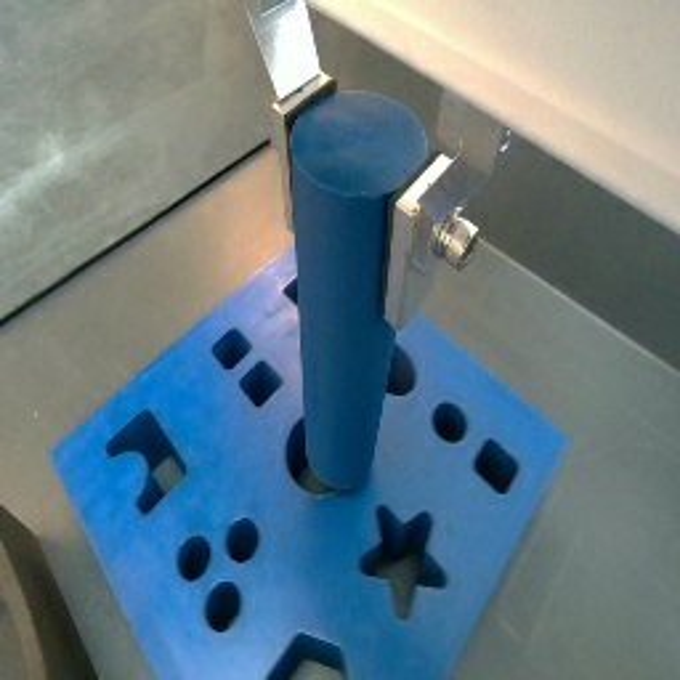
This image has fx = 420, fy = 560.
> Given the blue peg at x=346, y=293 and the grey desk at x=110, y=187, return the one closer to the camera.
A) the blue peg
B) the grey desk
A) the blue peg
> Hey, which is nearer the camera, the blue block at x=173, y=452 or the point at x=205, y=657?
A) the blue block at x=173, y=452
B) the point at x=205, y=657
B) the point at x=205, y=657
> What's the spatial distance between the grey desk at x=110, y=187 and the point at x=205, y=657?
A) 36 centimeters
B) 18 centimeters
A) 36 centimeters
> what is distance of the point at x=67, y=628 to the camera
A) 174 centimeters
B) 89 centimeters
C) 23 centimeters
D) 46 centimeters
C) 23 centimeters
